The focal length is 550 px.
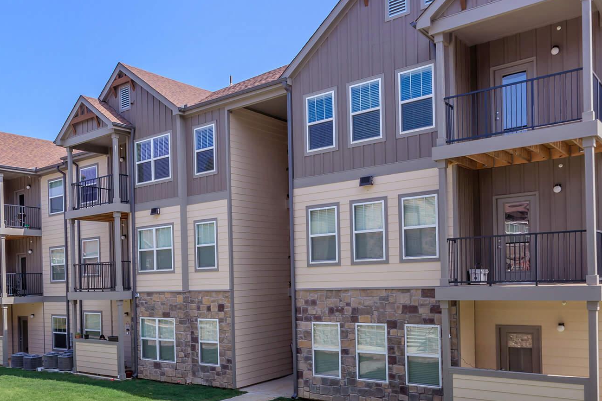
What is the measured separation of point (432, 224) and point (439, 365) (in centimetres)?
321

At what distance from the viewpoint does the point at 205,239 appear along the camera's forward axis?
16845 mm

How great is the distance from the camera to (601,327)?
458 inches

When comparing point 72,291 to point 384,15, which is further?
point 72,291

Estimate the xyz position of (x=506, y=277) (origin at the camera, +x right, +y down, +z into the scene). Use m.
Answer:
(4.41, 1.75, 12.74)

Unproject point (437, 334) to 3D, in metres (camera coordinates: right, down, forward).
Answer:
(3.02, 3.08, 12.71)

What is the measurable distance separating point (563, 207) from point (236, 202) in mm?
8550

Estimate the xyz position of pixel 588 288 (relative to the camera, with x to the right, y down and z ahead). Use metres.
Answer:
(5.05, 1.64, 10.62)

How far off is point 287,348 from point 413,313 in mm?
6456

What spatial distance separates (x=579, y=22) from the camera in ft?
41.7

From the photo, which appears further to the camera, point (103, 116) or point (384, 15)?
point (103, 116)

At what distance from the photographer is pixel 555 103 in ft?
41.6

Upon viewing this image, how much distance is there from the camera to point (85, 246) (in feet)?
69.0

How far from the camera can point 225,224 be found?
1652 cm

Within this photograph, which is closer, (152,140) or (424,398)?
(424,398)

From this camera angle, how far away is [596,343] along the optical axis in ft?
34.6

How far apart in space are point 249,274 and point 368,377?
5.15 metres

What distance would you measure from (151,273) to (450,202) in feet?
33.0

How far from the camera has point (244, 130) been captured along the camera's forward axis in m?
17.5

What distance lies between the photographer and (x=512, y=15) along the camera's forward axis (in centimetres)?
1234

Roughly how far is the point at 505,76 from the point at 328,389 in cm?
844
